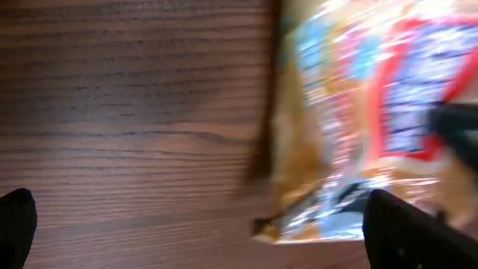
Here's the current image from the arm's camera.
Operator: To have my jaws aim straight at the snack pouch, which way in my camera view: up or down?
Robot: That's a move up.
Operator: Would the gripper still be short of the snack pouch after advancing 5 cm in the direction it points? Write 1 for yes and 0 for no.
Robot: 1
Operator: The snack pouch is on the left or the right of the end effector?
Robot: right
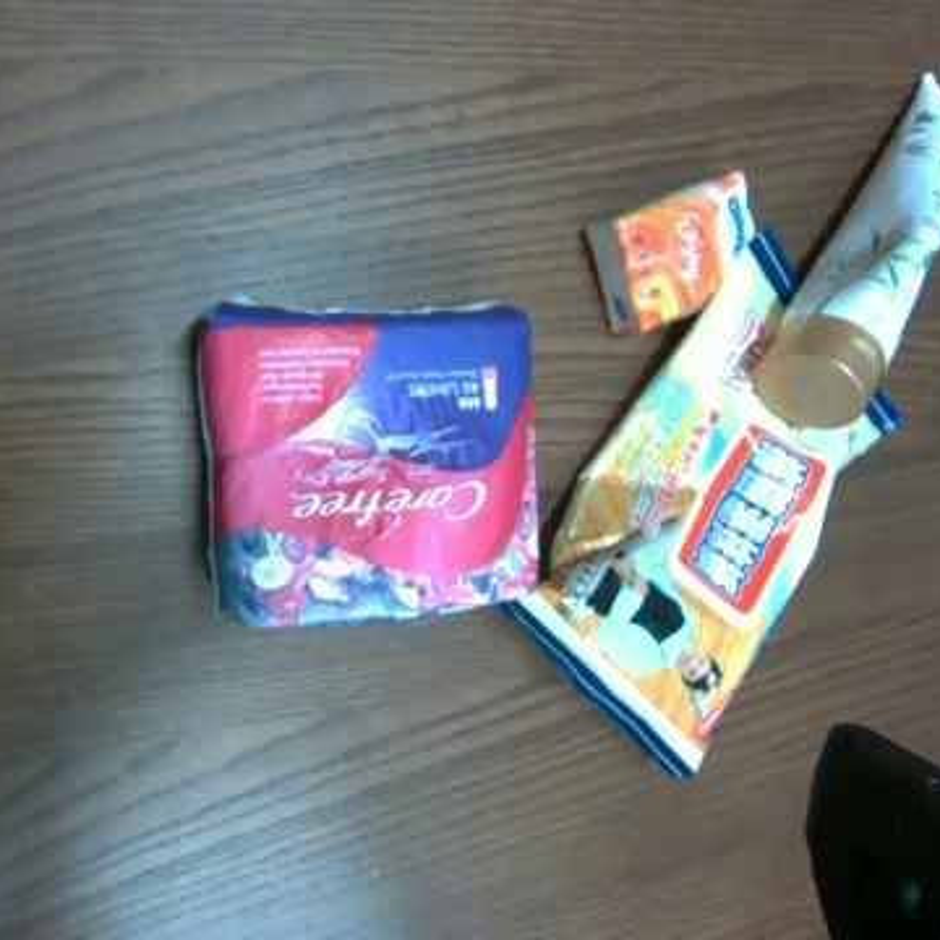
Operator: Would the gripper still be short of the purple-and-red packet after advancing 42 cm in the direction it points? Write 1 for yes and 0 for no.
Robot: 0
